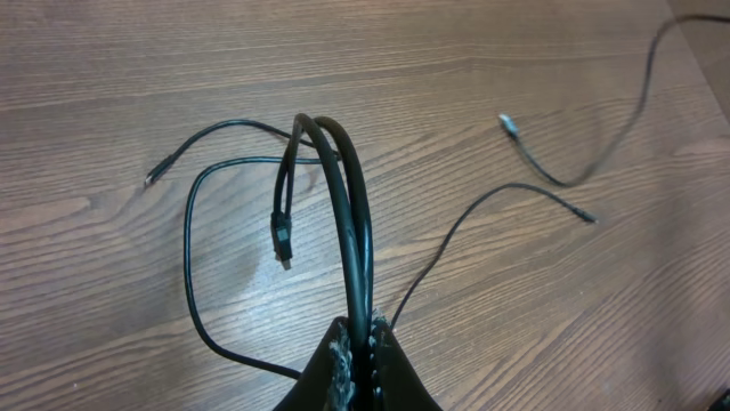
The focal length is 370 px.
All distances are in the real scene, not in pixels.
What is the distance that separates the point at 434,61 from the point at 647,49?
54.3cm

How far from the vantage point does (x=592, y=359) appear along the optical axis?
0.478m

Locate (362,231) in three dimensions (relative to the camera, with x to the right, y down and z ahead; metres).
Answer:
(-0.001, 0.006, 0.096)

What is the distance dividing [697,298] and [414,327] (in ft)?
1.724

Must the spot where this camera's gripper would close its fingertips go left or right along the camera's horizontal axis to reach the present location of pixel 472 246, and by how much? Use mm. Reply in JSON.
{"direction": "right", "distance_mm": 131}

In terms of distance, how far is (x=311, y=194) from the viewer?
392mm

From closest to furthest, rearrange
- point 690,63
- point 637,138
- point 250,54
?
point 250,54 < point 637,138 < point 690,63

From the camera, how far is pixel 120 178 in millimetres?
327

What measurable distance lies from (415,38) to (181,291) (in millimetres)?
425

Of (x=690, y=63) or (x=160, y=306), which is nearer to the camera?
(x=160, y=306)

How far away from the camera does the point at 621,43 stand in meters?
0.710

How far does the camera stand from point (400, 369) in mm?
67

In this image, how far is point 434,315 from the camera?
0.409 m

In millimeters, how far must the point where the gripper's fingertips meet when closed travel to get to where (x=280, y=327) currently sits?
274

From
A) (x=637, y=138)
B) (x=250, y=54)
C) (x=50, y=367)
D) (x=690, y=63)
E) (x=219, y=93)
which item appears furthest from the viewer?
(x=690, y=63)

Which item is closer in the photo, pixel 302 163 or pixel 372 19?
pixel 302 163

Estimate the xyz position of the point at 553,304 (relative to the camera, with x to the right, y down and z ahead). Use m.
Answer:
(0.243, 0.127, 0.477)

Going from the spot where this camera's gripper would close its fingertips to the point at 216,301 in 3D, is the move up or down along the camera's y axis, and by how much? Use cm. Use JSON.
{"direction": "down", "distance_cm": 5.2}

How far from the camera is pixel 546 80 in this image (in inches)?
23.36

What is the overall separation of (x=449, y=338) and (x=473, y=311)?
0.046 metres

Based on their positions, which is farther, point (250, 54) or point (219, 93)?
point (250, 54)

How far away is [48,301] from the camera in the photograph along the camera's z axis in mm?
286

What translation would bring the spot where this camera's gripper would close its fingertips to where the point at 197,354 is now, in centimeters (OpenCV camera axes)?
(-14.3, 9.3, 21.9)

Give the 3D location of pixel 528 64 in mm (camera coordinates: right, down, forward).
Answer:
(259, -225, 586)

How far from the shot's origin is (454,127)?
1.613ft

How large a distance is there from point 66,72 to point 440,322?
17.34 inches

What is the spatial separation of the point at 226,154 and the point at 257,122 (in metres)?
0.048
